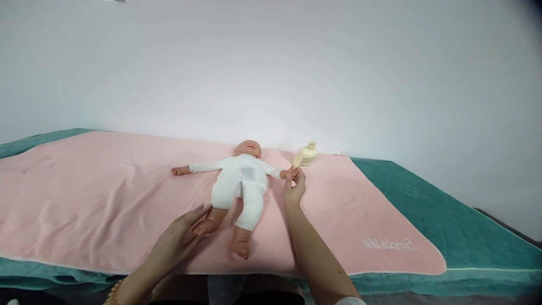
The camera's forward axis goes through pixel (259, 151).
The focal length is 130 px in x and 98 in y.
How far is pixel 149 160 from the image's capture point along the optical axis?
1.660ft

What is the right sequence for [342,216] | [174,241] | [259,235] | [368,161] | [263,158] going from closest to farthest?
[174,241] → [259,235] → [342,216] → [263,158] → [368,161]

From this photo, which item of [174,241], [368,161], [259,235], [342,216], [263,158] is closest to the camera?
[174,241]

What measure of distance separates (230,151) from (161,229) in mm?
417

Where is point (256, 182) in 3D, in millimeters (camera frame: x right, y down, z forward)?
(-9, 126, 410)

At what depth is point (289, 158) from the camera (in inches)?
25.40

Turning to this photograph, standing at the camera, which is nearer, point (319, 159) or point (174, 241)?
point (174, 241)

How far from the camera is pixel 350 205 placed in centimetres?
43.4

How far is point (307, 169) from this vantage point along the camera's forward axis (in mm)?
589

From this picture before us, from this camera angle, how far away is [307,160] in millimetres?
549

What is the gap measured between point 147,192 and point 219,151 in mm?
311

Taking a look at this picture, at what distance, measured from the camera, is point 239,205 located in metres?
0.39

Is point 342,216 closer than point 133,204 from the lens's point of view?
No

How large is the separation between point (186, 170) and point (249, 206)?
0.889 feet

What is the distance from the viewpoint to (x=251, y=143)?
21.20 inches

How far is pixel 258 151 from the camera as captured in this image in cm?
53.4

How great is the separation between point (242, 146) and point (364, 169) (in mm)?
646

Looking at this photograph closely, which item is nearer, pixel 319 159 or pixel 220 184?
pixel 220 184

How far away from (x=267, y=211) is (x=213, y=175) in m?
0.25

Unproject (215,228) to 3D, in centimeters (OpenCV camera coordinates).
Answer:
(-9.2, 21.1, 27.8)

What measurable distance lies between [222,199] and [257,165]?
0.694 feet

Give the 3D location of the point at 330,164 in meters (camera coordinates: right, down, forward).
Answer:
(0.340, 0.081, 0.641)

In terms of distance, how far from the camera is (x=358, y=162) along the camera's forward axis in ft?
2.42
